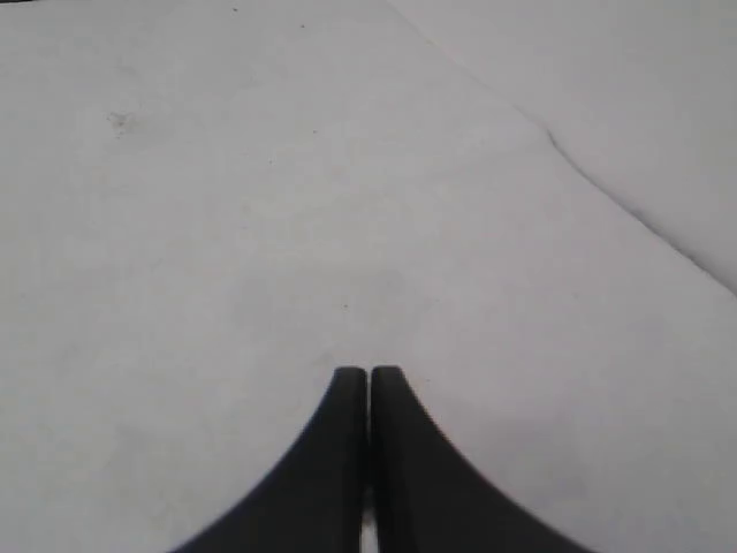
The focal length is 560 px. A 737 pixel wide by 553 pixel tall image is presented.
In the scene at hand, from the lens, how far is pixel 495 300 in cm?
26.8

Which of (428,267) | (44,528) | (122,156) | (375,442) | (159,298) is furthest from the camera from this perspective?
(122,156)

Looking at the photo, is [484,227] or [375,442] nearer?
[375,442]

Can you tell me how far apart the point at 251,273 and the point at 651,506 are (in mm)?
186

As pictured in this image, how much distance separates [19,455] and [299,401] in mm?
98

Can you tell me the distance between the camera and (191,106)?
0.349 m

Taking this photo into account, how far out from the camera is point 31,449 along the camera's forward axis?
19.7 cm

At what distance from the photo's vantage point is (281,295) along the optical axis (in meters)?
0.256

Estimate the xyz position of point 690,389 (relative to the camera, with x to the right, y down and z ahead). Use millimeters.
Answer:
(137, 60, 243)

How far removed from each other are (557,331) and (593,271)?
1.82 inches

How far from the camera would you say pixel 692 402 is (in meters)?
0.239

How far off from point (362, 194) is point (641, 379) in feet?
0.534

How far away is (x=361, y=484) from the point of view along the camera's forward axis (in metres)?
0.080

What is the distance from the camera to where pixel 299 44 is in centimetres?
41.0

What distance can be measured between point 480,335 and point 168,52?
285 millimetres

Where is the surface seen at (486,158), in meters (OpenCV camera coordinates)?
(0.072, -0.056, 0.345)

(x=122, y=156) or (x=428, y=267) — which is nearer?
(x=428, y=267)

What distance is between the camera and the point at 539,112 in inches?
13.30

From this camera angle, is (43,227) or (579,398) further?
(43,227)

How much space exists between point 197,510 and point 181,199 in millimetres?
158

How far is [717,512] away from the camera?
0.681 feet

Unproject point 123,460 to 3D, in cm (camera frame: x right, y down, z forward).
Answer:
(-8.6, 7.3, 19.8)

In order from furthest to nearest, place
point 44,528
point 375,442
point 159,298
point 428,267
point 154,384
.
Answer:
1. point 428,267
2. point 159,298
3. point 154,384
4. point 44,528
5. point 375,442
